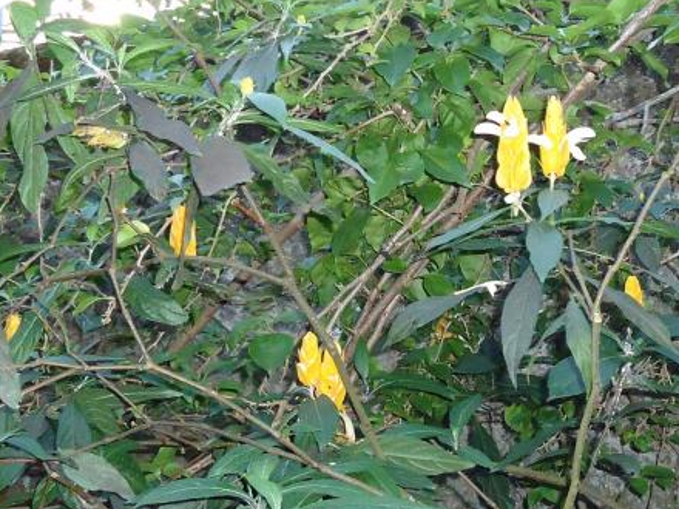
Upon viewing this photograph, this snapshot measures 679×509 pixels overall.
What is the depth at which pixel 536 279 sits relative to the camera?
3.33 ft

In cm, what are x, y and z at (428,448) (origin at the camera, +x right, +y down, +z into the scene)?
(11, 23, 119)

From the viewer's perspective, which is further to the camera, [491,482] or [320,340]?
[491,482]

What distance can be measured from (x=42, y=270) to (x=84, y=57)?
1.89 feet

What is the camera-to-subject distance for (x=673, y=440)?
203 cm

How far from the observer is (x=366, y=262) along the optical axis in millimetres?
1813

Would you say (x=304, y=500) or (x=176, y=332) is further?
(x=176, y=332)

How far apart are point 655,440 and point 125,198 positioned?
133 cm

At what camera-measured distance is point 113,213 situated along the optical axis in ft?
4.15

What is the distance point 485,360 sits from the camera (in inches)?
69.7

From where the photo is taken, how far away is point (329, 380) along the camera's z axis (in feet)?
4.19

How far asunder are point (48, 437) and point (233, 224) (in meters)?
0.52

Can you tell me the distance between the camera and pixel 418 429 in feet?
4.16

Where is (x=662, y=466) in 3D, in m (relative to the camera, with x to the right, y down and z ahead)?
(0.66, 0.44, 2.03)

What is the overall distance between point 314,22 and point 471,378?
872mm

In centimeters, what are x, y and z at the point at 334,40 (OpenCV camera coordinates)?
(-1, -33, 157)

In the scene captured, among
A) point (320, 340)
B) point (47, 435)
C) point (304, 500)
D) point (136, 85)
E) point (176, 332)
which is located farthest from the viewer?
point (176, 332)

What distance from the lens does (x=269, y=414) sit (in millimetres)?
1516

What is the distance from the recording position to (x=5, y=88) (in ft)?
3.51

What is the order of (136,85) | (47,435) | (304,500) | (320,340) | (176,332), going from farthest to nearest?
(176,332) > (47,435) > (320,340) > (136,85) > (304,500)

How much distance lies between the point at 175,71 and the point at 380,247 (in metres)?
0.47

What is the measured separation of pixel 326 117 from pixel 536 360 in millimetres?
788

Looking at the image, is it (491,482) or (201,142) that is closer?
(201,142)
